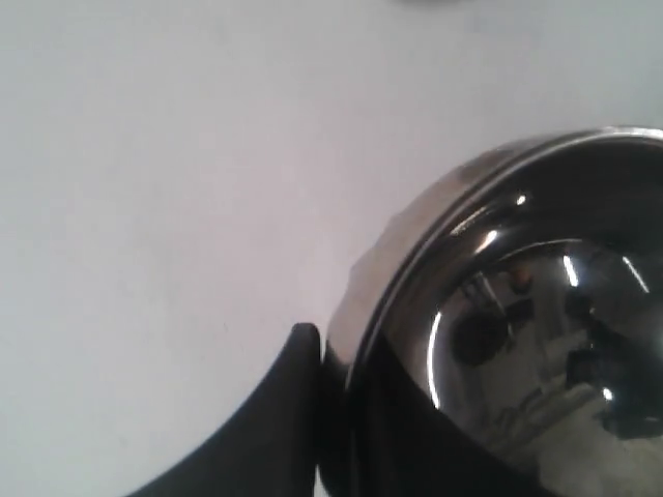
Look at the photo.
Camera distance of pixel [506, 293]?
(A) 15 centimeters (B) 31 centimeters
A
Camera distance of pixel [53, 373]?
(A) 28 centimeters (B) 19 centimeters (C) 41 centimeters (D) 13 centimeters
B
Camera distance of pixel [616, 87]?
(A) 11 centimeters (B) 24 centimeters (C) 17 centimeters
B
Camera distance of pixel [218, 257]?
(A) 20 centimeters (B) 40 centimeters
A
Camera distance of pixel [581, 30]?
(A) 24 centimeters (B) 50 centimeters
A
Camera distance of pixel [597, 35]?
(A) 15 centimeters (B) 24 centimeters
B
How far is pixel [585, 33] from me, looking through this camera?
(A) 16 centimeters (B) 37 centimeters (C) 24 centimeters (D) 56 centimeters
C
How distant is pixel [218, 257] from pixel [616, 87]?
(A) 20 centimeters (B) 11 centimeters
A
